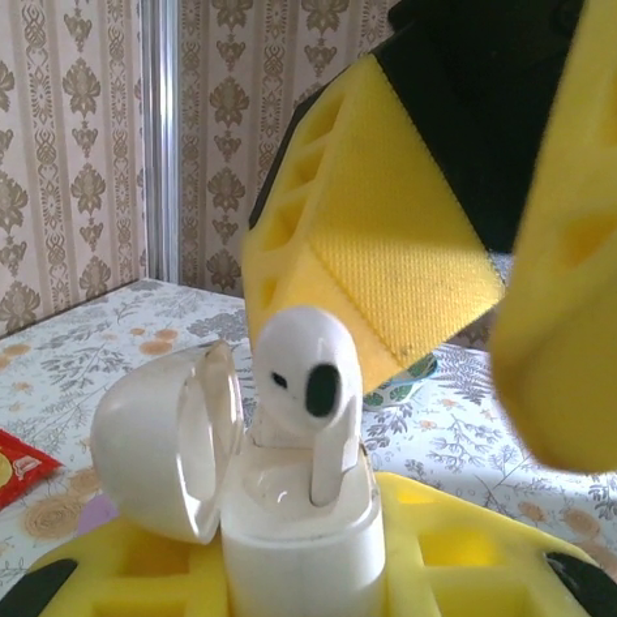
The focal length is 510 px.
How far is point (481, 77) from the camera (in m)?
0.102
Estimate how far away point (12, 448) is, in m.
0.417
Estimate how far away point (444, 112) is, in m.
0.103
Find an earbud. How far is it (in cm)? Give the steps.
Pixel: (307, 371)
Opposite edges: (298, 306), (324, 505)
Apparent span = sqrt((324 - 298)^2 + (505 - 306)^2) = 201 px
Physical span ≈ 2.3 cm
Depth = focal length * physical span / apparent span = 510 * 2.3 / 201 = 5.8 cm
